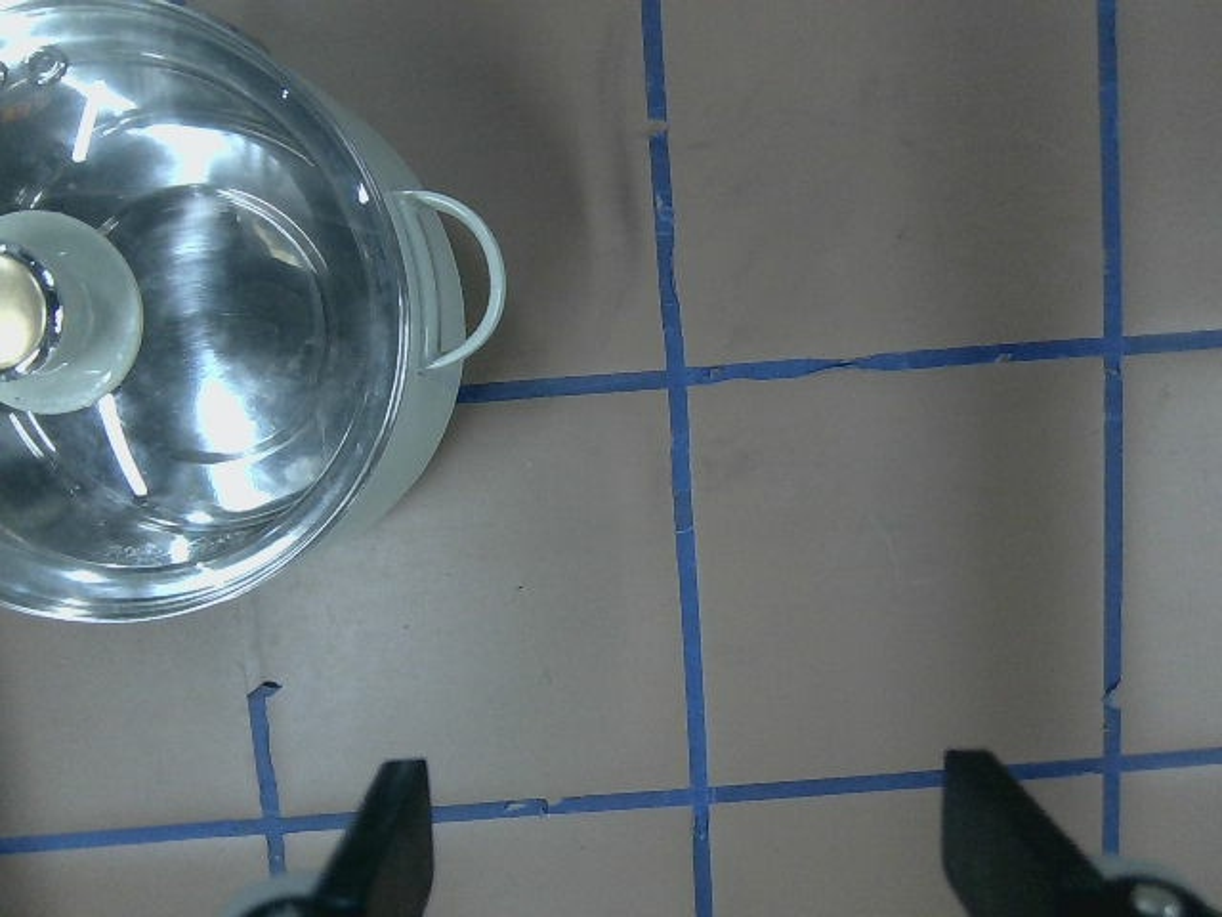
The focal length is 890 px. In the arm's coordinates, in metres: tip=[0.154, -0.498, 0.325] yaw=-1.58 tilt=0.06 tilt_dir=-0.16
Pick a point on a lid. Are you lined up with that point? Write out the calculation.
Lid: at (159, 495)
Spot straight below the gripper: (634, 531)
Offset right in the picture: about -0.229 m
Offset up in the picture: about 0.031 m
Picture right, in the arm's axes = (cos(yaw), sin(yaw)) = (cos(-1.58), sin(-1.58)) = (-0.009, -1.000)
Picture up, in the arm's axes = (-sin(yaw), cos(yaw)) = (1.000, -0.009)
Move = offset right * picture right + offset up * picture up = -0.229 * (-0.009, -1.000) + 0.031 * (1.000, -0.009) = (0.033, 0.229) m
Goal = tip + move = (0.154, -0.498) + (0.033, 0.229) = (0.187, -0.269) m
Distance to move = sqrt(0.033^2 + 0.229^2) = 0.231 m
Lined up (within 0.02 m)? 0.231 >= 0.02, so no
